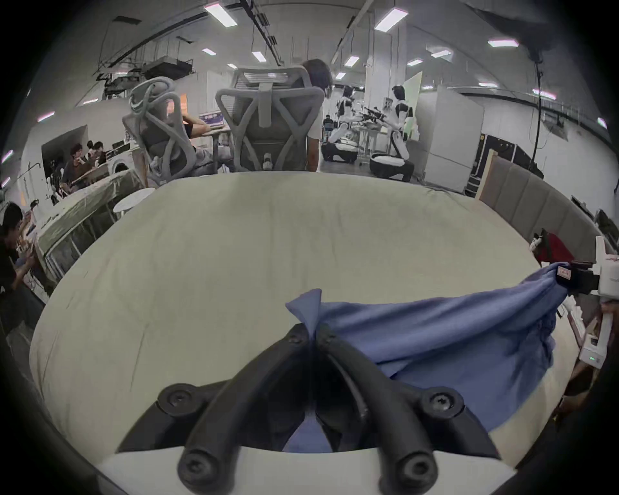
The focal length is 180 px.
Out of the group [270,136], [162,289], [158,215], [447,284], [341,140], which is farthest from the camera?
[341,140]

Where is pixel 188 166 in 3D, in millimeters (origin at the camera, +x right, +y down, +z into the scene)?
(-813, -543, 974)

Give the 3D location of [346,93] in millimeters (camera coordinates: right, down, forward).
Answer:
(664, -2858, 2577)

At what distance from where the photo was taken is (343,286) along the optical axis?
0.983 feet

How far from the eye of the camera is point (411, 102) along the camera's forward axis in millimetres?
2264

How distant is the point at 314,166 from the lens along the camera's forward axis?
1.07m

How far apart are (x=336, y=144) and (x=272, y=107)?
9.210 feet

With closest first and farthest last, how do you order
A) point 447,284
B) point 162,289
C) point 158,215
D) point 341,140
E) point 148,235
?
point 162,289
point 447,284
point 148,235
point 158,215
point 341,140

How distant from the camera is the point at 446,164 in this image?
2331 mm

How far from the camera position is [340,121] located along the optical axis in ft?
9.40

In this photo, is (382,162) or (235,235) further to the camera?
(382,162)

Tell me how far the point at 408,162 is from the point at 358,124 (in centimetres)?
135.9

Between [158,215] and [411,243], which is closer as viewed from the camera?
[411,243]

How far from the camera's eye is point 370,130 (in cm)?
292.3

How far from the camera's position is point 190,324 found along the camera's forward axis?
0.22 m

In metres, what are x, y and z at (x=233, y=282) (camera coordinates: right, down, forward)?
(-0.131, 0.059, 0.293)

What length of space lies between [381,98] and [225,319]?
6145mm

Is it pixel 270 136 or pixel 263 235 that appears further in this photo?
pixel 270 136

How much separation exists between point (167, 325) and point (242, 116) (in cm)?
90.1

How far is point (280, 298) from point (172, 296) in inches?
7.61

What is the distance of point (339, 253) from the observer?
14.57 inches

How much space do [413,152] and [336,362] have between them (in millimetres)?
3782

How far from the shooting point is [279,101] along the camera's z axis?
2.111ft
